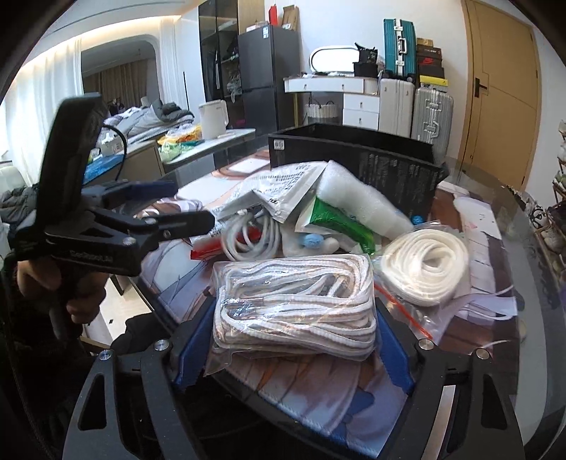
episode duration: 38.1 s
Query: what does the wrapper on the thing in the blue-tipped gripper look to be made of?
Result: It looks like thin, clear plastic film.
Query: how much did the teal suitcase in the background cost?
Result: Can't tell from the photo.
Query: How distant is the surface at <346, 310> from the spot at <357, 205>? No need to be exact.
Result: Around 9 cm
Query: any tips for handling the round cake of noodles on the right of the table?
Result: Grip it gently, it could crumble.
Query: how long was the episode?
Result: 38.1 s
